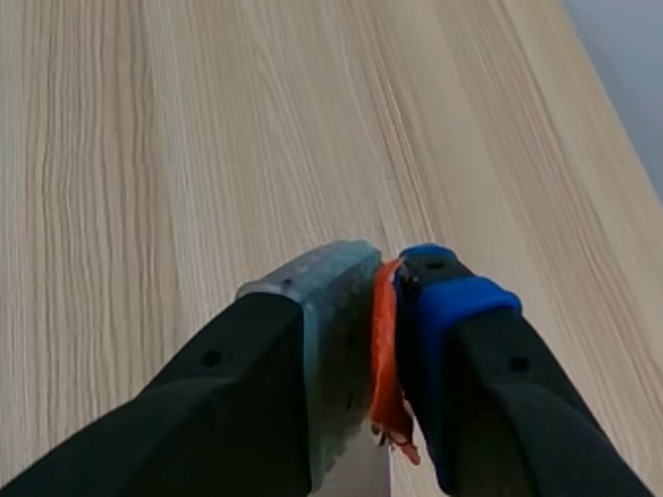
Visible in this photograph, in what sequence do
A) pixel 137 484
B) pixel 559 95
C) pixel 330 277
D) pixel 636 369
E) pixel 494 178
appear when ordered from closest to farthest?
pixel 137 484 → pixel 330 277 → pixel 636 369 → pixel 494 178 → pixel 559 95

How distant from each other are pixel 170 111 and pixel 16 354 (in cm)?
19.9

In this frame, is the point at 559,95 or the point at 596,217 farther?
the point at 559,95

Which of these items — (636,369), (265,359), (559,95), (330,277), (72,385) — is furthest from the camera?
(559,95)

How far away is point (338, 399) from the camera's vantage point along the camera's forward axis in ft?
0.384

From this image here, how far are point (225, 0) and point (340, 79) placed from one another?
4.41 inches

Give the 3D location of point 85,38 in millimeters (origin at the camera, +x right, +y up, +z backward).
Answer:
(-171, 149, -582)

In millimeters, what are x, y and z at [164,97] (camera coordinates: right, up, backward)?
(-114, 106, -567)

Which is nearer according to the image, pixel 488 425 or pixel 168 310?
pixel 488 425

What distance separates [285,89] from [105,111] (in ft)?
0.421

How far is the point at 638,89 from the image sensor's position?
2.672ft

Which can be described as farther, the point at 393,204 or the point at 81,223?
the point at 393,204

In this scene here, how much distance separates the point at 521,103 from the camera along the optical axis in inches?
25.69

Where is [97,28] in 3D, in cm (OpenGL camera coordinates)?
(-16.5, 15.8, -58.9)

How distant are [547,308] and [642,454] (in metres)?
0.119

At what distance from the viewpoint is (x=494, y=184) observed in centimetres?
59.3

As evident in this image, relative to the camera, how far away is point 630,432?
19.56 inches

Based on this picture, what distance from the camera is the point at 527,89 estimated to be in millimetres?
665

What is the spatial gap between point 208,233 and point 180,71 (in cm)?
14.0

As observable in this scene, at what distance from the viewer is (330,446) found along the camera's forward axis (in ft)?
0.380

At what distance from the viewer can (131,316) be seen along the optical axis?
47.2 centimetres

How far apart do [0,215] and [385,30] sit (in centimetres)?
33.7

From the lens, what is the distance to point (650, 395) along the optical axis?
517mm
